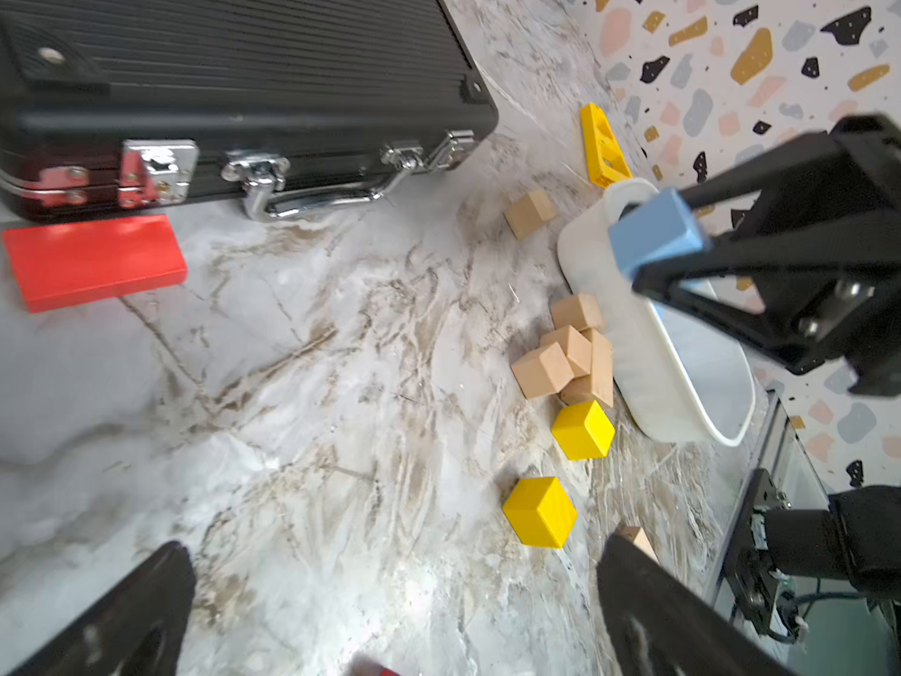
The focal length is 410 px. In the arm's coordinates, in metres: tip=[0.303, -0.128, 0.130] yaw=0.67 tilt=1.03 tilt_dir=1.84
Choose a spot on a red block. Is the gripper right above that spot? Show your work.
Red block: pixel (77, 263)
Where the gripper would land: (254, 546)
Gap right in the image ≈ -0.092 m
Gap up in the image ≈ 0.100 m
Image right, in the arm's axes = (cos(yaw), sin(yaw)) = (cos(0.67), sin(0.67)) = (0.784, 0.621)
Image up, in the arm's axes = (-sin(yaw), cos(yaw)) = (-0.621, 0.784)
Move = gap right · image right + gap up · image up = -0.092 · (0.784, 0.621) + 0.100 · (-0.621, 0.784) = (-0.134, 0.021) m
Target = tip + move = (0.303, -0.128) + (-0.134, 0.021) = (0.169, -0.107) m
Length of the move = √((-0.134)² + 0.021²) = 0.136 m
Lined up (within 0.02 m)? 0.136 ≥ 0.02, so no
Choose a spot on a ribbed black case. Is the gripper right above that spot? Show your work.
Ribbed black case: pixel (299, 54)
Where the gripper would land: (254, 546)
Gap right in the image ≈ -0.027 m (measured parallel to the ground, though from here the point appears right of the landing spot)
Gap up in the image ≈ 0.214 m
Image right, in the arm's axes = (cos(yaw), sin(yaw)) = (cos(0.67), sin(0.67)) = (0.784, 0.621)
Image up, in the arm's axes = (-sin(yaw), cos(yaw)) = (-0.621, 0.784)
Move = gap right · image right + gap up · image up = -0.027 · (0.784, 0.621) + 0.214 · (-0.621, 0.784) = (-0.154, 0.151) m
Target = tip + move = (0.303, -0.128) + (-0.154, 0.151) = (0.149, 0.023) m
Length of the move = √((-0.154)² + 0.151²) = 0.216 m
Lined up (within 0.02 m)? 0.216 ≥ 0.02, so no
